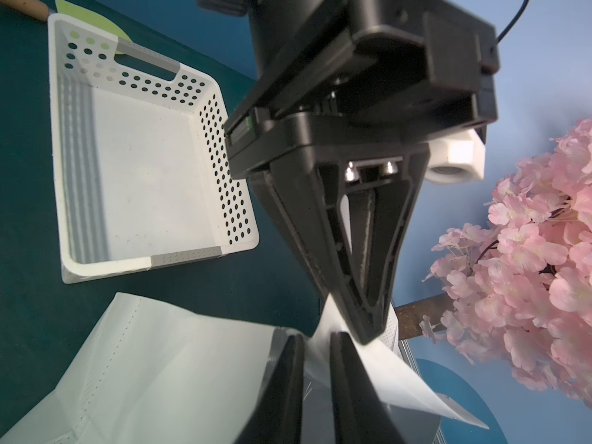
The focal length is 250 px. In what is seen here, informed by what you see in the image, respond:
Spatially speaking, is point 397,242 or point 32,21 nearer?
point 397,242

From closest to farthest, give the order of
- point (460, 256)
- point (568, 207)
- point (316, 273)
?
1. point (316, 273)
2. point (568, 207)
3. point (460, 256)

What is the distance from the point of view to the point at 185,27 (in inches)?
20.86

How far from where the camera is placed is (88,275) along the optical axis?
0.767ft

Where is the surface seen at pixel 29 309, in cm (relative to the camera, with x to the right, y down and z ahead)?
(-25.7, 7.8, 26.2)

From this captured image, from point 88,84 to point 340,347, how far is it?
49.5 centimetres

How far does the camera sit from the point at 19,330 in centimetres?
25.3

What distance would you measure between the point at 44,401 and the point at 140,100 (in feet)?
1.283

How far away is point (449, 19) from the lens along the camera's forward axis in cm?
6.3

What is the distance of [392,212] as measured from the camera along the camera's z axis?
0.354ft

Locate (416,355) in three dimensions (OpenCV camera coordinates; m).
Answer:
(0.286, 0.291, 0.583)

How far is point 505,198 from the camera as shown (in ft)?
0.909

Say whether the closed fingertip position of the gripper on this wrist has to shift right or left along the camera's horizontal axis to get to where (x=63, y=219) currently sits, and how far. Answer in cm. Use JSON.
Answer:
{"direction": "left", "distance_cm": 21.7}

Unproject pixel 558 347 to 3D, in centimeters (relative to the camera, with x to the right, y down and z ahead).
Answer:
(25.1, 11.2, 22.7)

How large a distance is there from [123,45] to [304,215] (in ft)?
1.399

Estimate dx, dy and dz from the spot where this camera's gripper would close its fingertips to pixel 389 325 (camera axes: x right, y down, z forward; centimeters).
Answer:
(3.6, 0.1, 2.6)

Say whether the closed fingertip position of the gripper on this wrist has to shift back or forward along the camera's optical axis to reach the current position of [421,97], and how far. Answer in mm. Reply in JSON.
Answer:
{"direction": "back", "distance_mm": 28}

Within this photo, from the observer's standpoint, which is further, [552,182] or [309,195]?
[552,182]

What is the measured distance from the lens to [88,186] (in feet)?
1.088

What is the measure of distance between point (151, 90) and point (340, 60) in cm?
47.7

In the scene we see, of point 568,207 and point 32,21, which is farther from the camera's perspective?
point 32,21

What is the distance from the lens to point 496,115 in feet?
0.270

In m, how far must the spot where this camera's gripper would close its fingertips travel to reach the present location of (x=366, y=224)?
0.054

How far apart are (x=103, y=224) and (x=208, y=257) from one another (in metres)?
0.135

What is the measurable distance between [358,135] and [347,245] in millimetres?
37

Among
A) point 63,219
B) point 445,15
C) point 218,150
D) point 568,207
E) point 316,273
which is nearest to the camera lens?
point 445,15

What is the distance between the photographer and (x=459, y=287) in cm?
33.9
